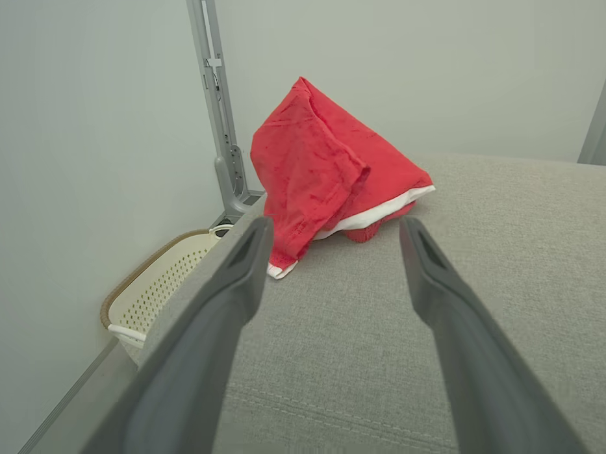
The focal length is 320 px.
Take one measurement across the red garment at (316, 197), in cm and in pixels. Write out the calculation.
Actual size ≈ 16.3 cm
Endpoints: (252, 145), (367, 239)
Apparent size = √((367 − 252)² + (239 − 145)²) = 149 px
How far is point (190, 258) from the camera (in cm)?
75.0
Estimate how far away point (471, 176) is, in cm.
45.9
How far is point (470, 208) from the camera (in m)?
0.379
